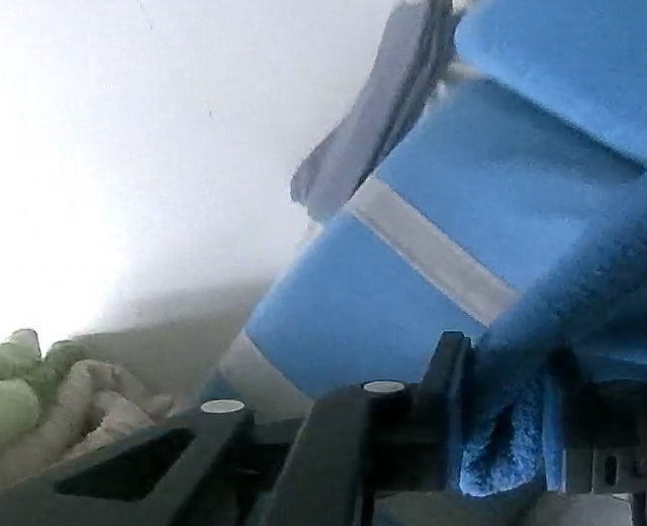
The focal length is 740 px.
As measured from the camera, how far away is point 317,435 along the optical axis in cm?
9.3

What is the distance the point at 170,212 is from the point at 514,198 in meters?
0.566

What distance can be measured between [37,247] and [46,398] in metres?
0.247

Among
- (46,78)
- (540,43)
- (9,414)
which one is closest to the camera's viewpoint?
(540,43)

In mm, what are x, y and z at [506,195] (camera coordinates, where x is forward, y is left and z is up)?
(666, -168, 62)

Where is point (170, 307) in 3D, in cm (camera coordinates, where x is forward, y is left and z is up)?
(108.6, 23.0, -6.8)

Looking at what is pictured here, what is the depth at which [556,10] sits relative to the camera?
2.182 feet

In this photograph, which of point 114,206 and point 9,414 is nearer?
point 9,414

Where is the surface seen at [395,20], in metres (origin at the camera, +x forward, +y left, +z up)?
(0.884, -0.083, 0.301)

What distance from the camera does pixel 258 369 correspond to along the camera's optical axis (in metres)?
0.715

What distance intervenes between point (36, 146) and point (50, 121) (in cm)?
4.4

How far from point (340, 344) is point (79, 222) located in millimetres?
562

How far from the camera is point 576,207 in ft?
2.104

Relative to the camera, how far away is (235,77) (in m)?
1.020

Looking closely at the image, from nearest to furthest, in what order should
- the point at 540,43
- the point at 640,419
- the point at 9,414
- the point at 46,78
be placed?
1. the point at 640,419
2. the point at 540,43
3. the point at 9,414
4. the point at 46,78

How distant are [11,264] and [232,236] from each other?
37.1cm

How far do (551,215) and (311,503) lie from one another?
2.003 ft

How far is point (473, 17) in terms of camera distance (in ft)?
2.362

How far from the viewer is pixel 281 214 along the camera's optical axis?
3.437 ft

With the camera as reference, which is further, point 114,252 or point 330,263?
point 114,252

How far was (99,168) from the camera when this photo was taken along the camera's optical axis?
105.9cm

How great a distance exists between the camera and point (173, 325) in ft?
3.576
